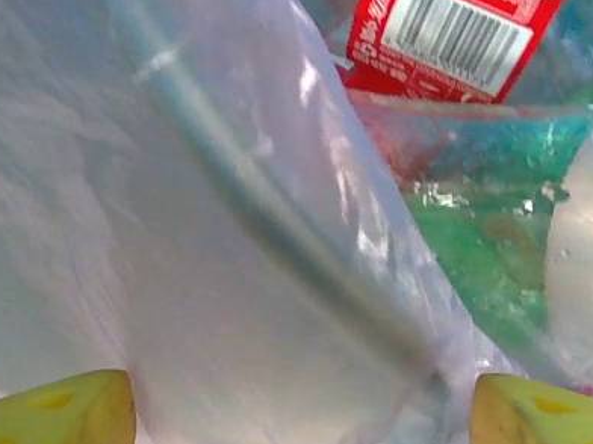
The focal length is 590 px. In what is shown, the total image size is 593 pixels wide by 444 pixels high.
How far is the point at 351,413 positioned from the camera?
0.10 meters

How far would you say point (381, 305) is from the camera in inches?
3.56

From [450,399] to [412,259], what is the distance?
0.080 feet

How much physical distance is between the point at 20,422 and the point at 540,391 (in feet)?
0.22

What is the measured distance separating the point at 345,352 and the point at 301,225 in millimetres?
22

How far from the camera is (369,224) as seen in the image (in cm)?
8.9

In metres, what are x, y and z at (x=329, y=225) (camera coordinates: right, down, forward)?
(0.005, 0.000, 0.088)

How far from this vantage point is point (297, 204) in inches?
3.44

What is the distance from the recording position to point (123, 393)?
9.0 centimetres

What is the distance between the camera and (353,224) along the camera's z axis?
0.09m

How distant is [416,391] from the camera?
0.10 metres

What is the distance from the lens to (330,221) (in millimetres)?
88

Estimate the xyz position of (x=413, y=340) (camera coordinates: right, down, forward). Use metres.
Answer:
(0.018, 0.018, 0.092)

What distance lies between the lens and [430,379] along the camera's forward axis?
95 mm

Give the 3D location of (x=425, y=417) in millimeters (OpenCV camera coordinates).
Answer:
(21, 32, 98)
